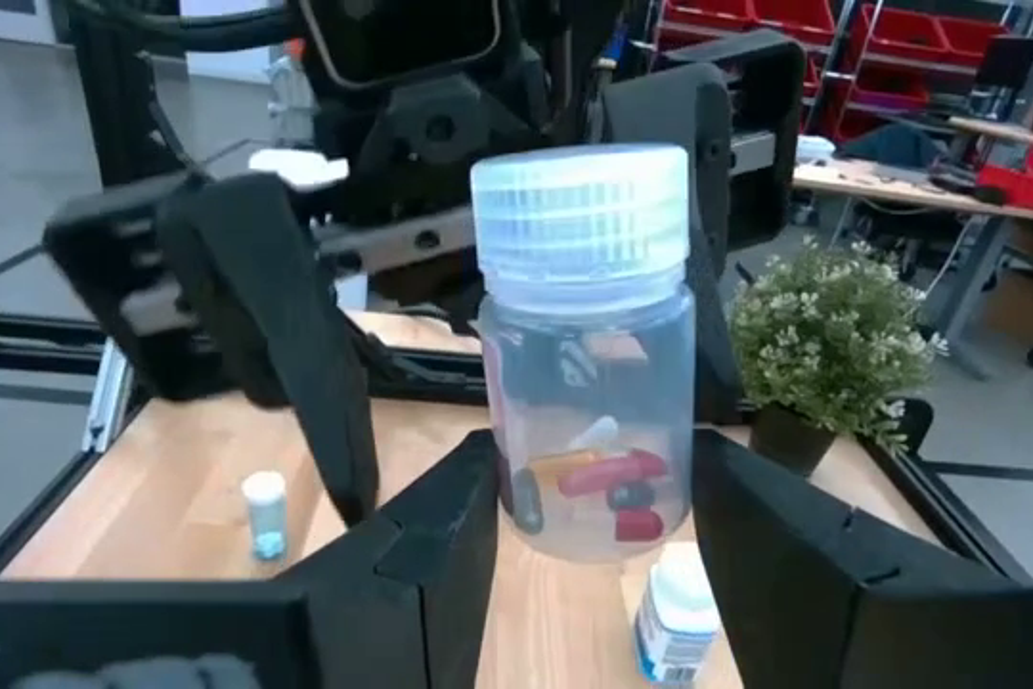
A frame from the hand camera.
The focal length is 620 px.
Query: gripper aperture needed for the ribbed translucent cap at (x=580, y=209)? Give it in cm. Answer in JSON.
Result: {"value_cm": 1.6}
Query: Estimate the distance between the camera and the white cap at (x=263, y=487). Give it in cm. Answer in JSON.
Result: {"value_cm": 41.4}
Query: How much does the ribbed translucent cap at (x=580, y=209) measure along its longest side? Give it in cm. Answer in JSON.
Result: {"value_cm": 2.8}
